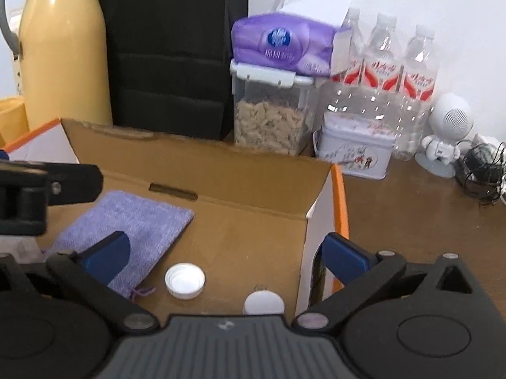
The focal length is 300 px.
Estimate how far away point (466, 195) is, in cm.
34.9
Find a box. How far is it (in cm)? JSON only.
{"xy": [274, 102], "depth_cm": 37.6}
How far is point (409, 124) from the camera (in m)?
0.409
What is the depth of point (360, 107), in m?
0.422
